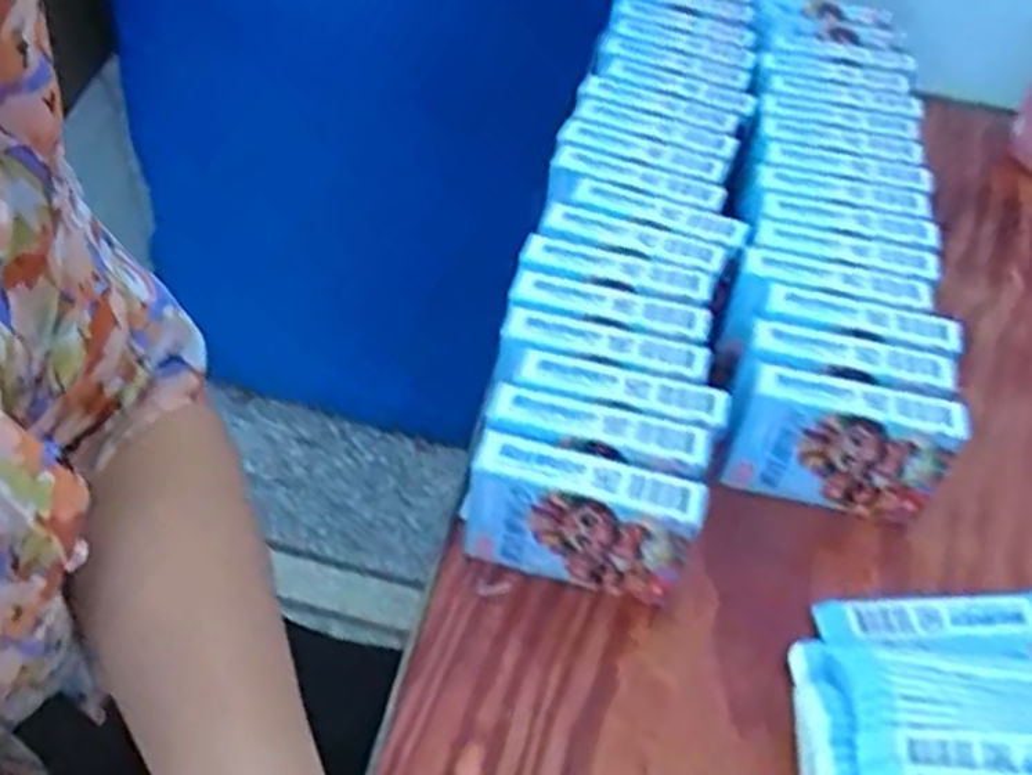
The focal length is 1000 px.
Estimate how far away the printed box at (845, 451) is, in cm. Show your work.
Edges: (734, 393), (967, 440)
Actual size ≈ 10.8 cm
Apparent size = √((967 - 734)² + (440 - 393)²) = 238 px
Depth = focal length × actual size / apparent size = 1000 × 10.8 / 238 = 45.4 cm
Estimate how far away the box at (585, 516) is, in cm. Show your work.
Edges: (467, 485), (693, 542)
Actual size ≈ 9.7 cm
Apparent size = √((693 - 467)² + (542 - 485)²) = 233 px
Depth = focal length × actual size / apparent size = 1000 × 9.7 / 233 = 41.6 cm
